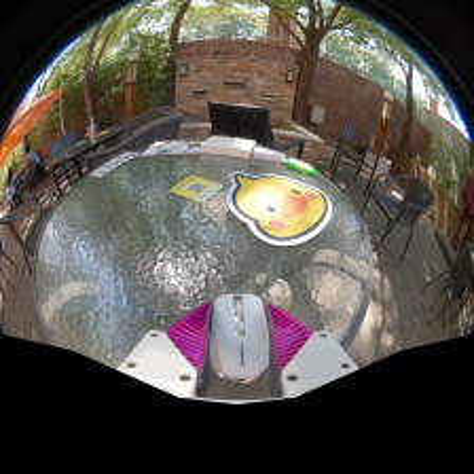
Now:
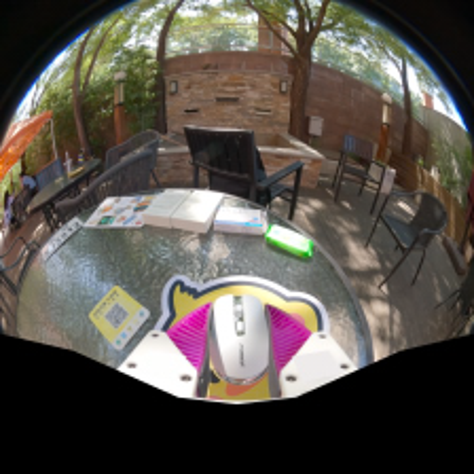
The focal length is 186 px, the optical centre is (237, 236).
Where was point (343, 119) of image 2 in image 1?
[344, 111]
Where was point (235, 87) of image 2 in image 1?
[244, 73]
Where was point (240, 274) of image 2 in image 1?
[274, 174]
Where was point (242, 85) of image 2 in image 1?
[250, 72]
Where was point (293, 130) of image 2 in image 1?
[295, 116]
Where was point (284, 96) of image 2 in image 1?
[289, 85]
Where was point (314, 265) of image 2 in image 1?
[316, 179]
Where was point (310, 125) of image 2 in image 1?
[312, 114]
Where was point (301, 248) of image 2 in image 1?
[308, 169]
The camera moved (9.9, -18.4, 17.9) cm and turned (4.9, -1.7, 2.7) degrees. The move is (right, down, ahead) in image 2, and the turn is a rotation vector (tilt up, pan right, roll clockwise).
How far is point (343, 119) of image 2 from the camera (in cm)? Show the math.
Match in image 1: (344, 111)
Lens distortion: too large to triangulate
Estimated depth ≈ 311.2 cm
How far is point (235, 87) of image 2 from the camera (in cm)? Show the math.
Match in image 1: (244, 73)
Lens distortion: too large to triangulate
Estimated depth ≈ 275.3 cm
